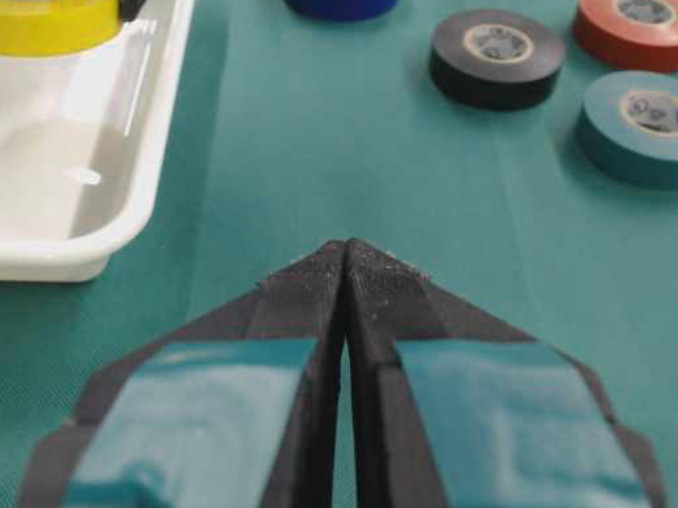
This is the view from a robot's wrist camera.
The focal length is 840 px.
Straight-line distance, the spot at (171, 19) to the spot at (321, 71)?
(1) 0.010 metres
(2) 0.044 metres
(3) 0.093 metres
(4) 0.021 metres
3
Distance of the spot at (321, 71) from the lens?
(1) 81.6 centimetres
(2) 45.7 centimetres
2
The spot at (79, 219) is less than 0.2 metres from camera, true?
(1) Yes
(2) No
2
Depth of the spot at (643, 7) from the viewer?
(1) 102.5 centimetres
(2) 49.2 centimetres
2
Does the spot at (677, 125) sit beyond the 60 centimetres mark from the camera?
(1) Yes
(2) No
2
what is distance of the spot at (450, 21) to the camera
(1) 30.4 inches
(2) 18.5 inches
2
